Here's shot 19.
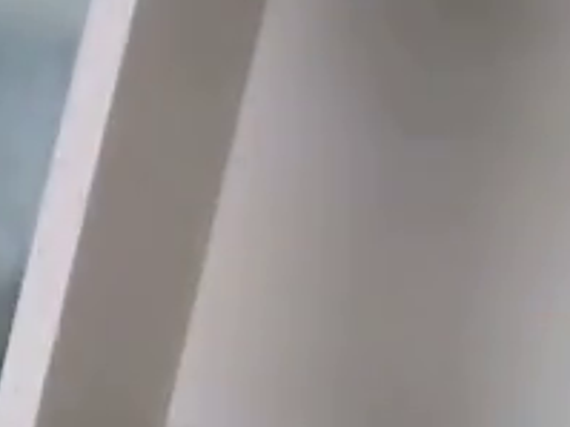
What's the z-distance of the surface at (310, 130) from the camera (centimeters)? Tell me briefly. 47.3 cm, roughly.
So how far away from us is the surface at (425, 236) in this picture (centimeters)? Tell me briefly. Around 45.7 cm.
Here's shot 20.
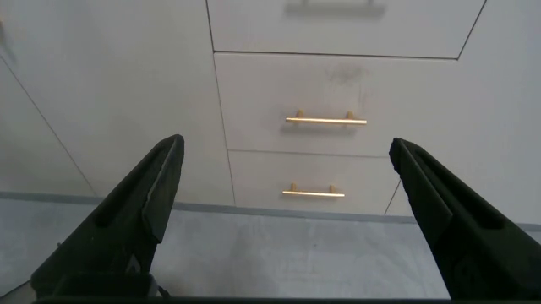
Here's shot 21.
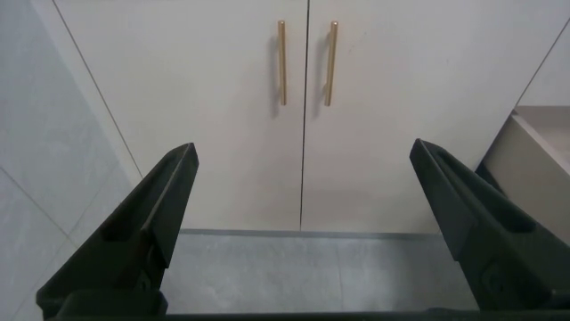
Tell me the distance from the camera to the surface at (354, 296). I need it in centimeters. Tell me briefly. Close to 81.8 cm.
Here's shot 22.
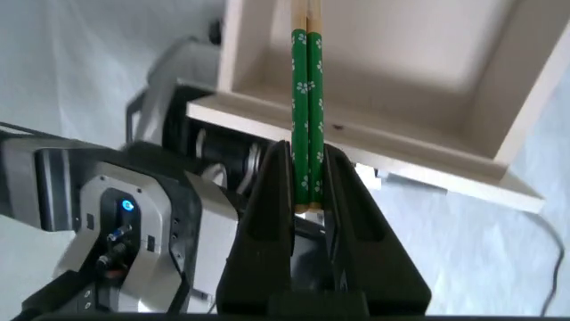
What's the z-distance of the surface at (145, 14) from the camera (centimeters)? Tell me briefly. Estimated at 88.3 cm.
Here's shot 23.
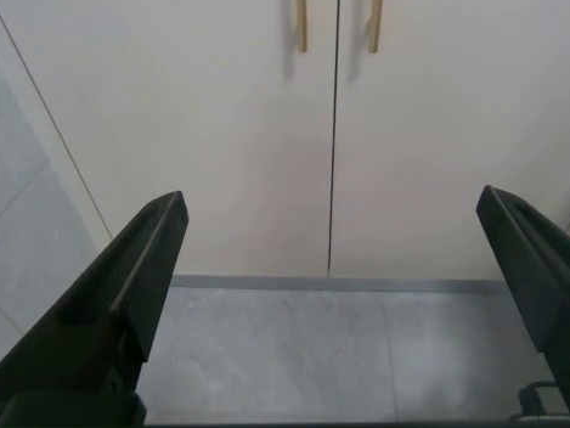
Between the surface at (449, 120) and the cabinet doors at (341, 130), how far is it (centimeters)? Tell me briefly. Estimated: 14.2 cm.
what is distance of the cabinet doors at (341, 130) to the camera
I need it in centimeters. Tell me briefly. About 53.2 cm from the camera.
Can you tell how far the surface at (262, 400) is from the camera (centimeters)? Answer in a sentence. The camera is 70.0 cm from the surface at (262, 400).
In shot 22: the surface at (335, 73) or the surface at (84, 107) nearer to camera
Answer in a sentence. Pretty sure it's the surface at (335, 73).
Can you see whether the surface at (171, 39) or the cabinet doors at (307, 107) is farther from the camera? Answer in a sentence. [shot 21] I'd go with the cabinet doors at (307, 107).
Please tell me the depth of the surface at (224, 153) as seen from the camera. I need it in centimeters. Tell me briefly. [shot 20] 60.7 cm, roughly.
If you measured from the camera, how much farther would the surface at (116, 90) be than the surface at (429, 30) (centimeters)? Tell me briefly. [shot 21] 9.6 cm.
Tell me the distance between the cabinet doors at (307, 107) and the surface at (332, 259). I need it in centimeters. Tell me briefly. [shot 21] Somewhere around 54.8 cm.
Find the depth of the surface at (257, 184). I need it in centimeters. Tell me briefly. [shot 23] About 60.6 cm from the camera.
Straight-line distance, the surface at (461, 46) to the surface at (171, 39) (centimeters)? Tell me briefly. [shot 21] Just about 46.2 cm.
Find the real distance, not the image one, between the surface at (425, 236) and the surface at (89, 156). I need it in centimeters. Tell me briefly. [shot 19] About 17.7 cm apart.
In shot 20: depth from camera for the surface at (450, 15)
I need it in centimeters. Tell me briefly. Roughly 38.2 cm.
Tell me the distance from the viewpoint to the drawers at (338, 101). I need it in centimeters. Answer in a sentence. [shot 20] The depth is 49.2 cm.
